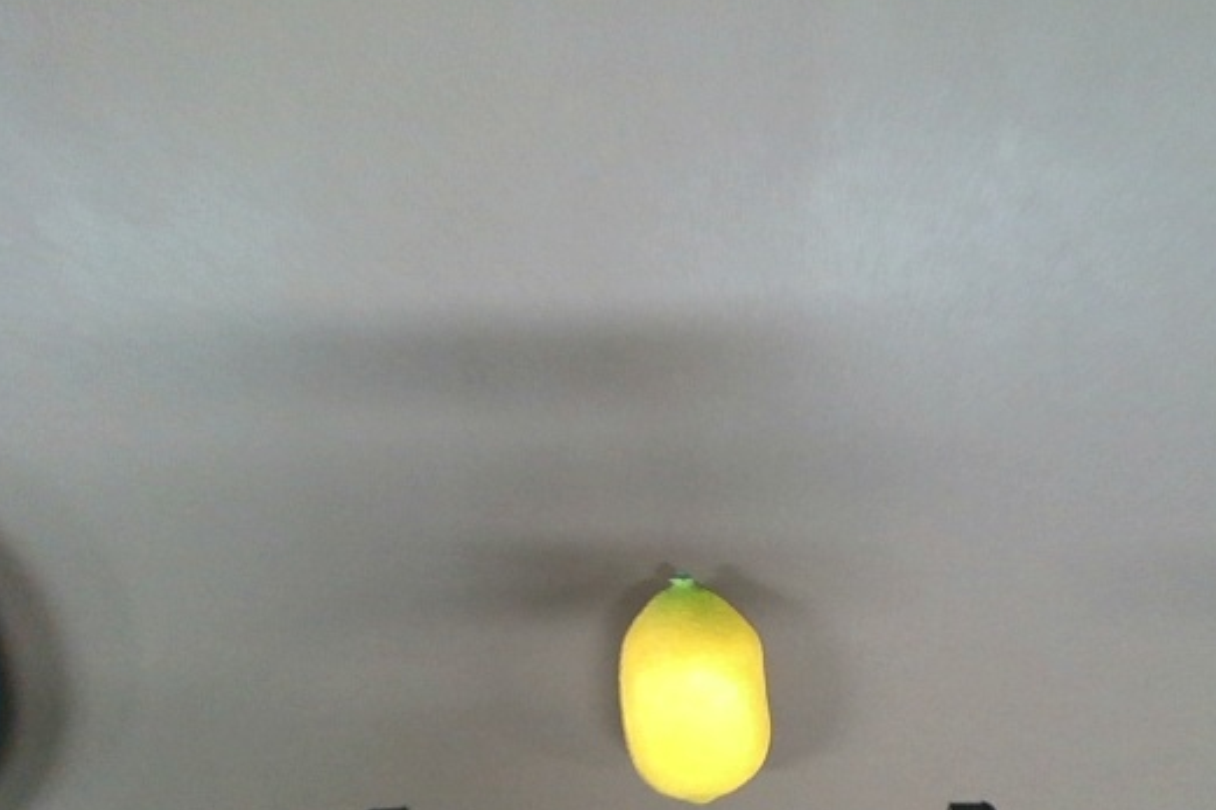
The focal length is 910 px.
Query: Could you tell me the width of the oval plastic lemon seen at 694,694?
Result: About 5.6 centimetres.
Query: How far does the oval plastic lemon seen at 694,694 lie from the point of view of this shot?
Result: About 34.2 centimetres.
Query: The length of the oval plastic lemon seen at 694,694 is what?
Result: About 9.2 centimetres.
